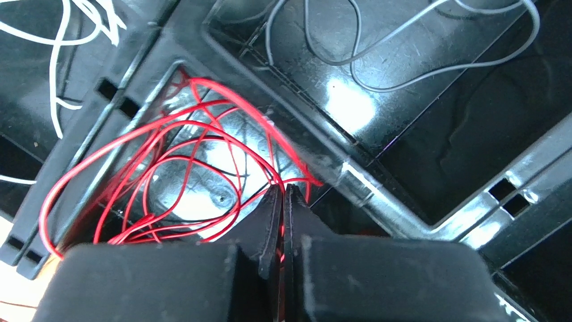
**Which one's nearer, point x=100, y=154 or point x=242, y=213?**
Point x=100, y=154.

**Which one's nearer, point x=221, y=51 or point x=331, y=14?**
Point x=221, y=51.

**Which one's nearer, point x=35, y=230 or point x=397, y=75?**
Point x=35, y=230.

